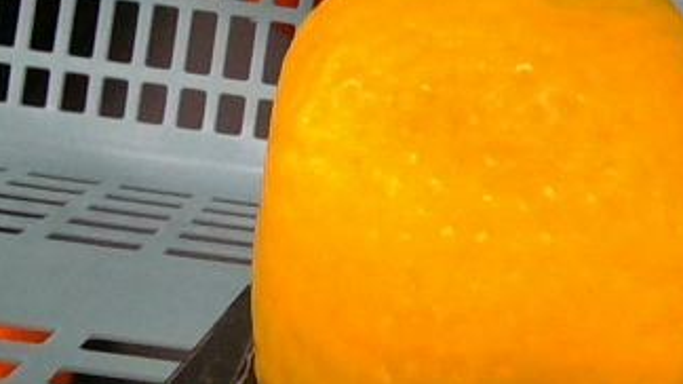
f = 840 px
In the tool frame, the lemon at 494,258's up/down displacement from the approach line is 2.7 cm up.
